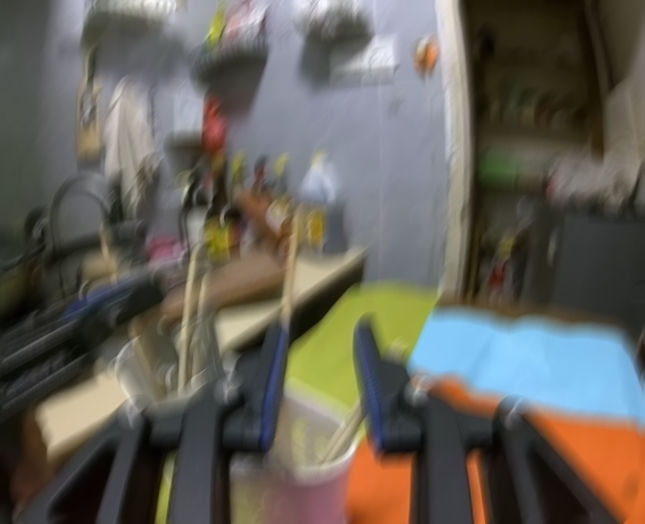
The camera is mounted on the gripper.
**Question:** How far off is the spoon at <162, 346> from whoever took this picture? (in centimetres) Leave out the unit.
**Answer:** 22.3

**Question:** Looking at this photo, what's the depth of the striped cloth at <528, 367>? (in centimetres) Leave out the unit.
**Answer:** 32.6

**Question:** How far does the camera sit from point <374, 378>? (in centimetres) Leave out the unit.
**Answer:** 9.0

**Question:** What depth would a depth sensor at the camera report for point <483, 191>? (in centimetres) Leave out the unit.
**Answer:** 171.1

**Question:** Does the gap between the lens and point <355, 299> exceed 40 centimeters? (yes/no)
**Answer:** Yes.

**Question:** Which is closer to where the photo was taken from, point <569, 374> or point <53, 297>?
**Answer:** point <569, 374>

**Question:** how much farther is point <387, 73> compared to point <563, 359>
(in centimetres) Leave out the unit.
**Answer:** 33.9

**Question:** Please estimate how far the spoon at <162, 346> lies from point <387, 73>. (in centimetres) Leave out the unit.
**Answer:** 73.3

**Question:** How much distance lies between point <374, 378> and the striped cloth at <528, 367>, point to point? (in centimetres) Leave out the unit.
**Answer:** 35.4

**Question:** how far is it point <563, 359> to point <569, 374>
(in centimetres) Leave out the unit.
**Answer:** 3.0

